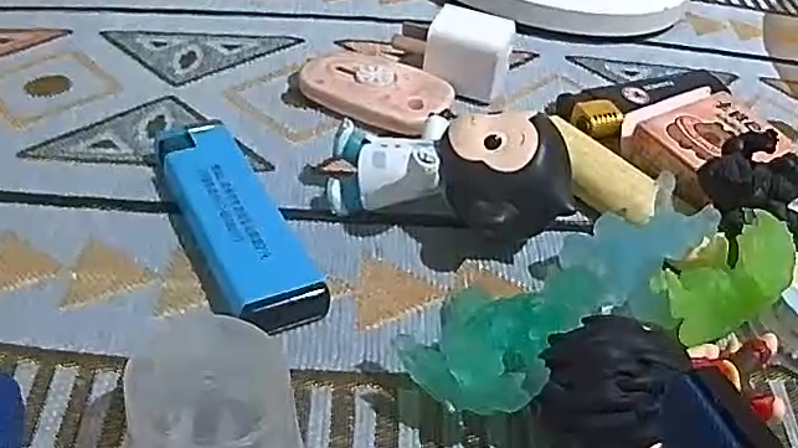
Q: Starting from the centre of the picture, which direction leads toward the blue lighter, right or left?
1) left
2) right
A: 1
Q: If you kept only the pixel columns with index below width / 2, would the blue lighter still be visible?
1) yes
2) no
A: 1
